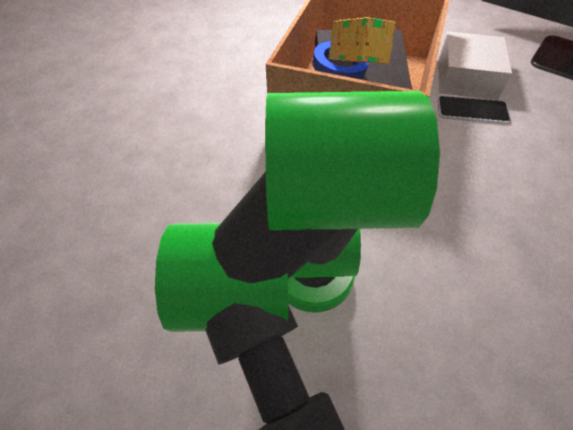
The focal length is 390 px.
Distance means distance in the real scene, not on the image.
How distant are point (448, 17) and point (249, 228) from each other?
3.749ft

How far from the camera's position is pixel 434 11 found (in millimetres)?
920

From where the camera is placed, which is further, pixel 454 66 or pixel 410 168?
pixel 454 66

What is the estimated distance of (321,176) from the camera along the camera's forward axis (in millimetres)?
249

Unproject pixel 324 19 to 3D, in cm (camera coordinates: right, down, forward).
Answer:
(10.0, -51.6, 102.3)

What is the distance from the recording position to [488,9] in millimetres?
1165

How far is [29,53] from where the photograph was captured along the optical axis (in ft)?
3.460

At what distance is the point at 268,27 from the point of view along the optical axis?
1119 mm

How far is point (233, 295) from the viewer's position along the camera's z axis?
0.324 m

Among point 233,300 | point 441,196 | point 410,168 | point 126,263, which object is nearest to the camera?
point 410,168

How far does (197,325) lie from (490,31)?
1.168 meters

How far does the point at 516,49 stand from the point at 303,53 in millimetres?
591

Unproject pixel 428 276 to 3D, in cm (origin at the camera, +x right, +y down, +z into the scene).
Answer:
(23.8, 10.3, 65.2)

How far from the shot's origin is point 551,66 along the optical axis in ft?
3.204

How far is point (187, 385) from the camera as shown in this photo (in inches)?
21.86

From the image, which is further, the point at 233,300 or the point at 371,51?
the point at 371,51

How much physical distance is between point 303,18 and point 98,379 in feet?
2.582
